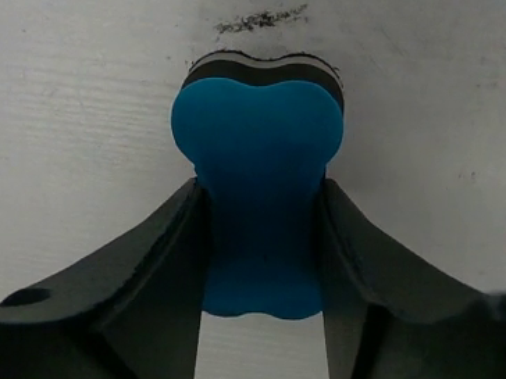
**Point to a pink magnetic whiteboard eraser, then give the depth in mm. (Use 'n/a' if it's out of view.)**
n/a

